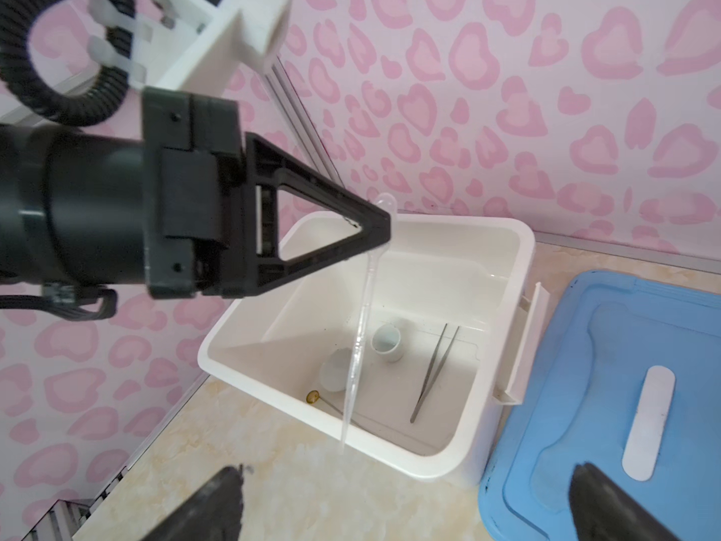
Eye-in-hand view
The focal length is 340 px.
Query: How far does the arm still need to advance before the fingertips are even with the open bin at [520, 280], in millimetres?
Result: 198
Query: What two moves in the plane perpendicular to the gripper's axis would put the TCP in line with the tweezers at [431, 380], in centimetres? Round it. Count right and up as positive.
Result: [4, -21]
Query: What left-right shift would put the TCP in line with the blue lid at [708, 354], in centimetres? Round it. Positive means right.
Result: 32
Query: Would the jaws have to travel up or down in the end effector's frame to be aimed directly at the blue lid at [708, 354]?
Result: down
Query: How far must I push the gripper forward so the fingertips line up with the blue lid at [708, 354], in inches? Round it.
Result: 9
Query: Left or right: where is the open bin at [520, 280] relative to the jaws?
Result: right
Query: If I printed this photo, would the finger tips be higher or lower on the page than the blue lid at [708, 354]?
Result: Lower.
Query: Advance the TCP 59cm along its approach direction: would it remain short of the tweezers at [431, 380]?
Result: No.
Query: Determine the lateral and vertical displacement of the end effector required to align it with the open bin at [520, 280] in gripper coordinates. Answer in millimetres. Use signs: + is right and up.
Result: [101, -35]
